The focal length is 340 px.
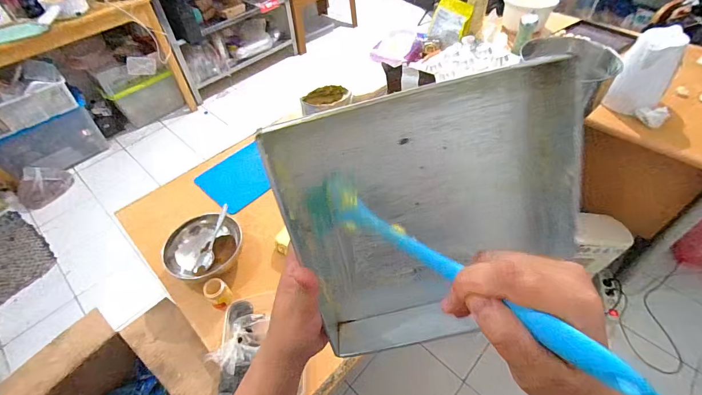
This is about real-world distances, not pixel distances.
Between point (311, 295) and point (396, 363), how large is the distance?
3.640ft

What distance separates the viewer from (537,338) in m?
0.18

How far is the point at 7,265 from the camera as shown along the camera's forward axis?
1.68 metres

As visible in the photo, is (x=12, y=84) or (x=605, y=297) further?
(x=12, y=84)

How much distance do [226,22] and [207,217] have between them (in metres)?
2.08

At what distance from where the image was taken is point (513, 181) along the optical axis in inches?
12.07

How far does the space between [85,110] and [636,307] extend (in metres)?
3.00

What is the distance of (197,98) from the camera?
238.4 centimetres

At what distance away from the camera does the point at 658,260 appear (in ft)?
4.32

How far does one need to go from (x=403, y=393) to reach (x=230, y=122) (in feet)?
6.39

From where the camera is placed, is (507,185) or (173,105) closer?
(507,185)

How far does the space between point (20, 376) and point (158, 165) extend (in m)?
1.68

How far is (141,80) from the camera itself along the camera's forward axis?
2.15 metres

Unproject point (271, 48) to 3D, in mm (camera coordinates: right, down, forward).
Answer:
(-628, -1169, 2661)

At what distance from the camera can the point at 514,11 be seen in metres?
1.39

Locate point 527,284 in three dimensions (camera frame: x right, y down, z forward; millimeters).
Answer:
(91, 45, 174)

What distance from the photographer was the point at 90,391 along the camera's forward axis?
2.348ft

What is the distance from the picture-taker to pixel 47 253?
1.71 metres

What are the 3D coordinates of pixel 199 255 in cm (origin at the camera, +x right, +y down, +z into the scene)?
(-35.0, 13.4, 78.2)

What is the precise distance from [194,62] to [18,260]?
1490mm

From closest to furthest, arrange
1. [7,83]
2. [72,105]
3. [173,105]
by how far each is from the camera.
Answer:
[7,83] < [72,105] < [173,105]

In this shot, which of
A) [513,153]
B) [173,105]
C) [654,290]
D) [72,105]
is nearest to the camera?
[513,153]

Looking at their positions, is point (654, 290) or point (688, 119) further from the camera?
point (654, 290)
